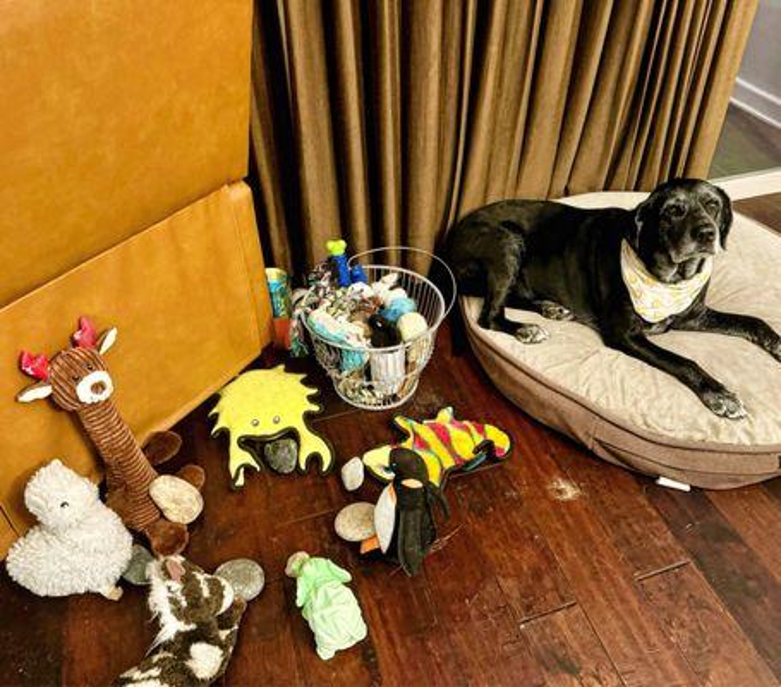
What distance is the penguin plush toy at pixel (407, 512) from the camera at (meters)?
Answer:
About 1.56 m.
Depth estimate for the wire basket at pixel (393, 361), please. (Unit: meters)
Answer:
About 1.83 m.
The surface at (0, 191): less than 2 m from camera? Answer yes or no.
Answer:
Yes.
